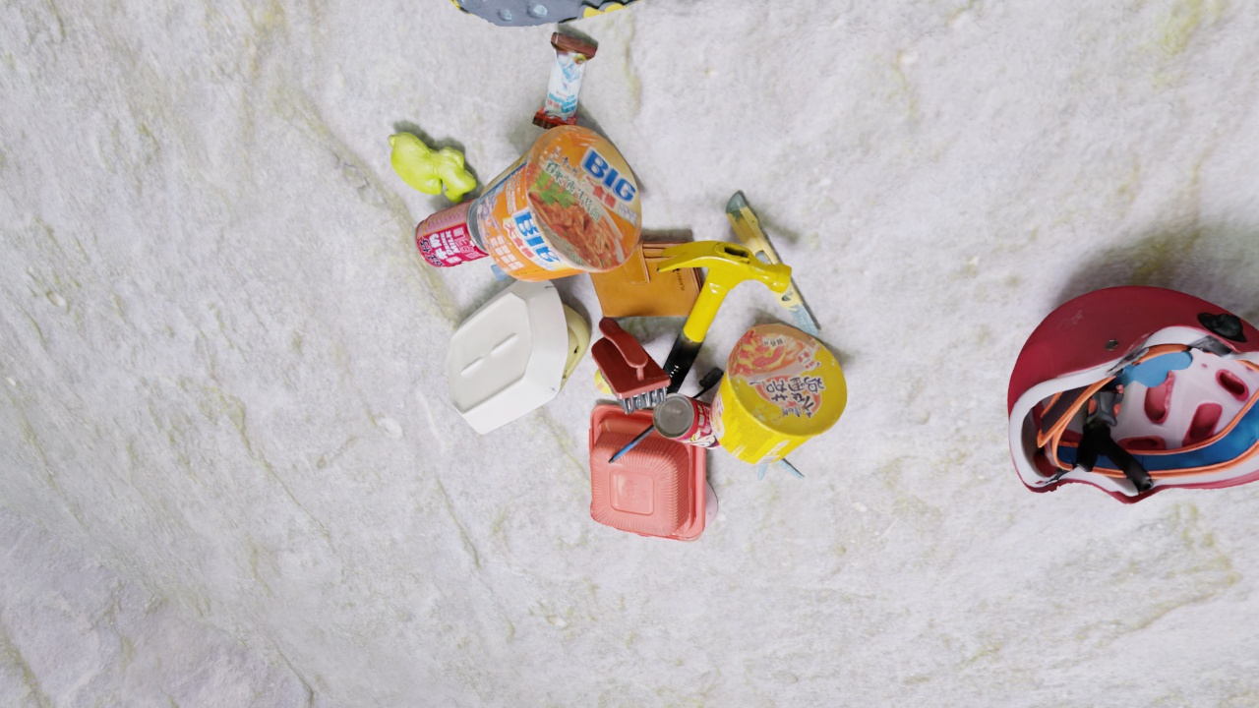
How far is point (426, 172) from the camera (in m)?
1.003
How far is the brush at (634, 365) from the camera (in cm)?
105.3
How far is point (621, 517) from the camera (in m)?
1.262
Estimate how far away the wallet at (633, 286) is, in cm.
101.3
